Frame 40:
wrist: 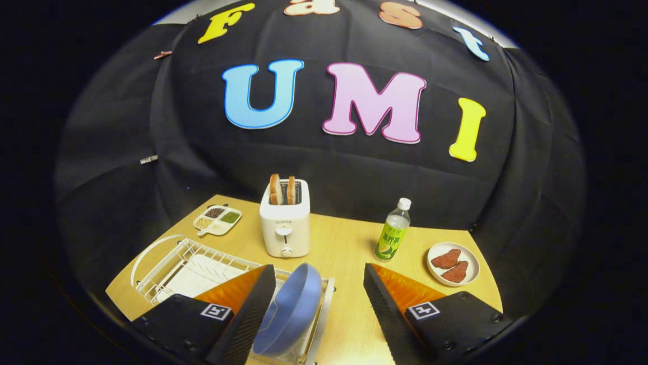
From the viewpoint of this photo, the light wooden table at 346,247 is fifty-one centimetres away.
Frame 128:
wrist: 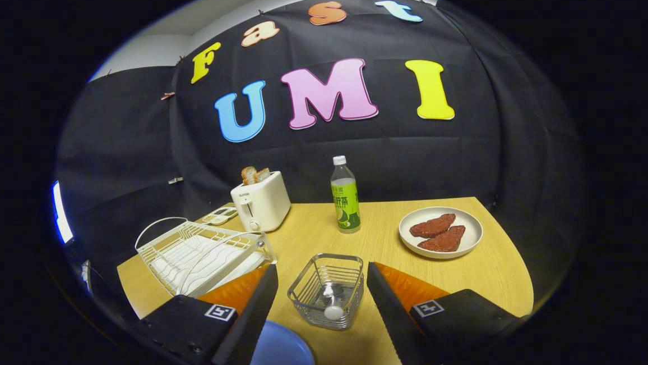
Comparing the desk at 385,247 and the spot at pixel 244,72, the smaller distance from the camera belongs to the desk at 385,247.
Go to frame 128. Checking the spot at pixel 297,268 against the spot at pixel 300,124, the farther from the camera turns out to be the spot at pixel 300,124.
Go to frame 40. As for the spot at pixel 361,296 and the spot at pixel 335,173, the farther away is the spot at pixel 335,173.
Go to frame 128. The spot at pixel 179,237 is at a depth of fifty-three centimetres.
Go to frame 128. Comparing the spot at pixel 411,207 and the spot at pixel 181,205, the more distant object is the spot at pixel 181,205.
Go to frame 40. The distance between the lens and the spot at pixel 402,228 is forty centimetres.
